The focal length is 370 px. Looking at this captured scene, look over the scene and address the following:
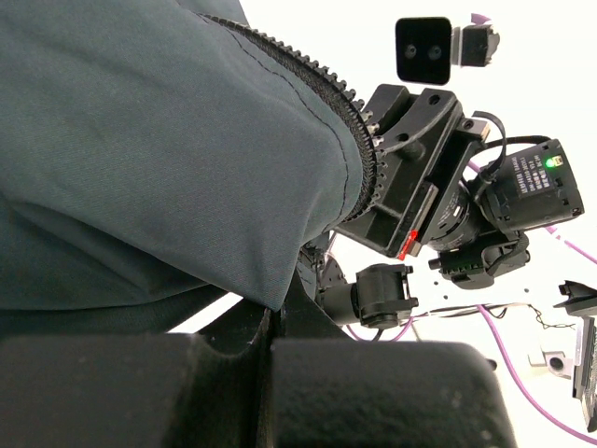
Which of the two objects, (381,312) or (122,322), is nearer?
(122,322)

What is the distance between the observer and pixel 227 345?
7.0cm

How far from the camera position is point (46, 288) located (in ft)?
0.36

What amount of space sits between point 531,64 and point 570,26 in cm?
6.5

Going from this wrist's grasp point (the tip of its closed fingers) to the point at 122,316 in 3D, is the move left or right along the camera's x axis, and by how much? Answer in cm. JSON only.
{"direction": "left", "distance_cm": 5.0}

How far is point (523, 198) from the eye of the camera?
24.1 cm

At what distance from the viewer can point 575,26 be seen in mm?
549

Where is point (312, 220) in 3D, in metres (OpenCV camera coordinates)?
(0.005, -0.002, 0.110)

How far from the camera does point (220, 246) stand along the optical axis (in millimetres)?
99

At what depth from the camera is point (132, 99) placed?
9.3 centimetres

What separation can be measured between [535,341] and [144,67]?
953mm

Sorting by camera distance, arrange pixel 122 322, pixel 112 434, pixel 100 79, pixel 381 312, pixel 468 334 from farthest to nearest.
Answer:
pixel 468 334
pixel 381 312
pixel 122 322
pixel 100 79
pixel 112 434

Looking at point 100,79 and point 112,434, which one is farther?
point 100,79

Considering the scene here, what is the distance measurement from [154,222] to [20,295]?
5.1cm

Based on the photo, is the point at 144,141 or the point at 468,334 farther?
the point at 468,334

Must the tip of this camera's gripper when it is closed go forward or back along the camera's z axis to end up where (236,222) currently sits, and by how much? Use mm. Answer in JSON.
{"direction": "back", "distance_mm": 50}

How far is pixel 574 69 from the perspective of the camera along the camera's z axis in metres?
0.57

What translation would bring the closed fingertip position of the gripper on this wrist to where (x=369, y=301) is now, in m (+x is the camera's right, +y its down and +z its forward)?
(0.107, 0.086, 0.360)

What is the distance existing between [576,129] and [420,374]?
72.3 cm

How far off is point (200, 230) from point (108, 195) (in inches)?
0.97

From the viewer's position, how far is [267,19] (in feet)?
2.15

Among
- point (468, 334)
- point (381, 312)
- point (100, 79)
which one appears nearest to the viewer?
point (100, 79)

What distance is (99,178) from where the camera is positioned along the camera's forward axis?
0.304ft

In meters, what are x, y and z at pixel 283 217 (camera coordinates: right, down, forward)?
(-0.004, -0.003, 0.103)

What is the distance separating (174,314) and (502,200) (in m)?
0.23

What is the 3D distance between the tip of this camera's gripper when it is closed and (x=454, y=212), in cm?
15.5

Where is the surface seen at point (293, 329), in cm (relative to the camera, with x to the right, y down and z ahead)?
(-0.1, 2.3, 8.2)
